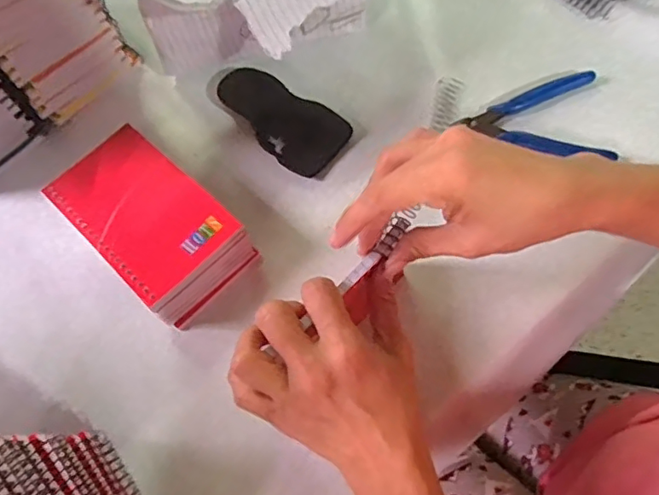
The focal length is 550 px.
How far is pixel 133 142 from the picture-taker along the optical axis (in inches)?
16.17

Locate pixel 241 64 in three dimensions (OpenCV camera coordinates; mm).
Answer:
(-76, -159, 477)

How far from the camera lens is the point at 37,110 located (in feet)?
1.489

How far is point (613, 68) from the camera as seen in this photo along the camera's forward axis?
452 millimetres

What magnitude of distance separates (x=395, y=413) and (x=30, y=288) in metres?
0.295

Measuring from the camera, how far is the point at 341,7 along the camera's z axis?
438mm

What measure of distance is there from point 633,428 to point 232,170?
1.235 ft

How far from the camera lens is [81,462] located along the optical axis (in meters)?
0.324

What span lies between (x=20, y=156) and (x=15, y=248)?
0.090 metres

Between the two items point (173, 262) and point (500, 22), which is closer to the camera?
point (173, 262)

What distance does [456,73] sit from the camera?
0.472m

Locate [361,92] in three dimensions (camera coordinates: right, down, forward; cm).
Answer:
(2.7, -13.2, 46.8)

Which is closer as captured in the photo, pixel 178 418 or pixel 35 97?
pixel 178 418

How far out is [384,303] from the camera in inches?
13.00

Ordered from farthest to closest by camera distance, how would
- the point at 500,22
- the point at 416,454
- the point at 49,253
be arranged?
the point at 500,22, the point at 49,253, the point at 416,454

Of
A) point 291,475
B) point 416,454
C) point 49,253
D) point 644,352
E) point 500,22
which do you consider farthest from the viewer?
point 644,352

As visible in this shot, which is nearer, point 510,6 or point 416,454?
point 416,454

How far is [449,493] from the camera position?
456mm

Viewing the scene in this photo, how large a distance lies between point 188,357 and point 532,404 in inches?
12.19

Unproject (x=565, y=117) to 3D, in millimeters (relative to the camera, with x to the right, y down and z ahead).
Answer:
(188, -104, 437)

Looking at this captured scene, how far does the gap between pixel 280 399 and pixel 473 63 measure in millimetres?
334

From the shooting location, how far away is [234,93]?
456mm

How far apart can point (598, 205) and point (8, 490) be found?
315mm
